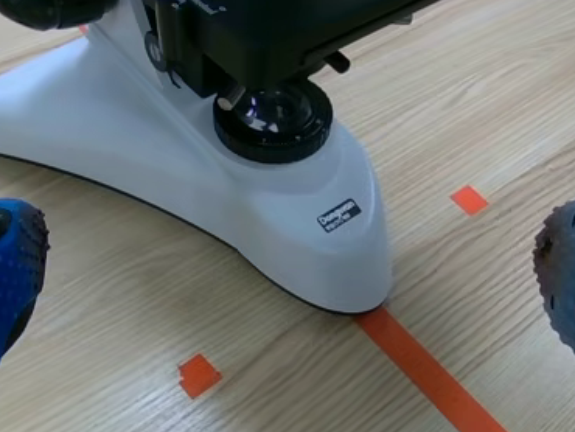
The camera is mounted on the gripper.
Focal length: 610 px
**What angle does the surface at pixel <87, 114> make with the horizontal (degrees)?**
Approx. 22°.

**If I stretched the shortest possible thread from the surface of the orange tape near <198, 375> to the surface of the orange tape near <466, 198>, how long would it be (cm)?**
Approx. 19.8 centimeters.

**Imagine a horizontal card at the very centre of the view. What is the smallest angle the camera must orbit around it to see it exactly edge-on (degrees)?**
Approx. 50°.

